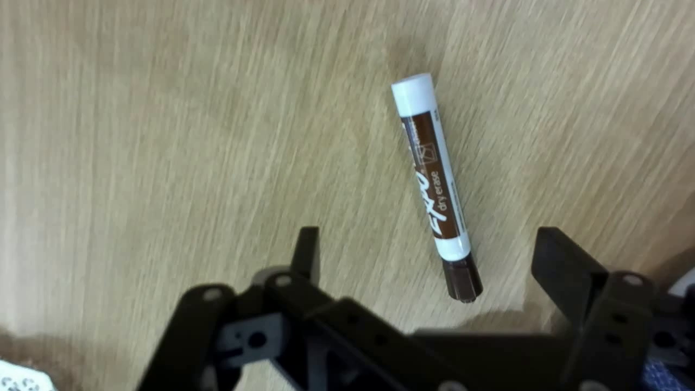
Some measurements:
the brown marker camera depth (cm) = 17
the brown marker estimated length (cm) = 11
